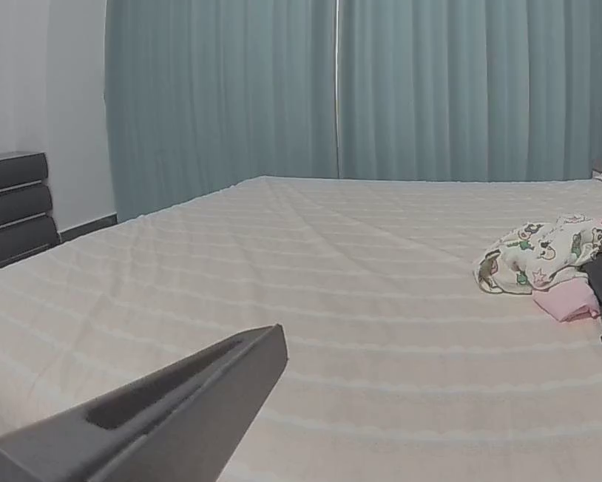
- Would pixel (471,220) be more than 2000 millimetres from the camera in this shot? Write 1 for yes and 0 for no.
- 0
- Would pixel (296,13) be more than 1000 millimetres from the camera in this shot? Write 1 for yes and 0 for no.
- 1
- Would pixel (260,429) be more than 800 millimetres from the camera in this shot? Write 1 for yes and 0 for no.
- 0
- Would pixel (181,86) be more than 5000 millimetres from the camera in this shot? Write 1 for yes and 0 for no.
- 0
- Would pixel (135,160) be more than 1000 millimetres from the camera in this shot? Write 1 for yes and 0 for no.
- 1
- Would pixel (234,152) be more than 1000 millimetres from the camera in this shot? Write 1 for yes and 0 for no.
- 1
